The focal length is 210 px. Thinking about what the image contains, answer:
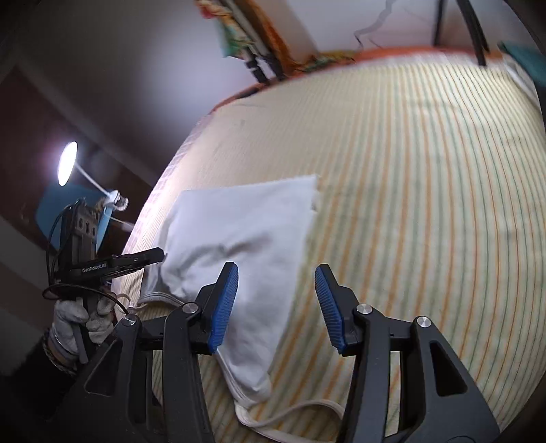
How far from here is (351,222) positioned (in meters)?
0.15

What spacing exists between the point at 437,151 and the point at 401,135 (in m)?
0.04

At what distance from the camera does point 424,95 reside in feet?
0.53

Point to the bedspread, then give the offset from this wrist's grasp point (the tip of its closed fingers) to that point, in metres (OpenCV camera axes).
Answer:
(427, 204), offset (0.107, -0.045, -0.009)

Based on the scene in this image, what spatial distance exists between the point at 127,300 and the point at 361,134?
43.9 centimetres

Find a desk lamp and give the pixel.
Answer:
(68,164)

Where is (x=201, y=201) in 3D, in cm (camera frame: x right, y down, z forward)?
(-9.6, -2.0, 26.4)

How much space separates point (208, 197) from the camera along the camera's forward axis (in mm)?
261

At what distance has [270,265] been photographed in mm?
162

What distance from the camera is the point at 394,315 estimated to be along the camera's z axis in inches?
3.99

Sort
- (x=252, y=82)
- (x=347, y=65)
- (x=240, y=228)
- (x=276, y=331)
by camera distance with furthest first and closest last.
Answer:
(x=252, y=82) > (x=347, y=65) > (x=240, y=228) > (x=276, y=331)

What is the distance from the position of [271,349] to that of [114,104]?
1.27 m

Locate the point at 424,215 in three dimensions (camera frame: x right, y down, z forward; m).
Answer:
(0.103, -0.001, 0.118)

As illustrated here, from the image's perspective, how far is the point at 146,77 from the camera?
0.56 metres

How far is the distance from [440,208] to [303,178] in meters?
0.13

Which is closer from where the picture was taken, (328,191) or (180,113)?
(328,191)

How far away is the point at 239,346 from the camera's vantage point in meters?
0.14

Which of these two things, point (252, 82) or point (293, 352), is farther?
point (252, 82)

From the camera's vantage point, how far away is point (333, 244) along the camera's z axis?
149mm
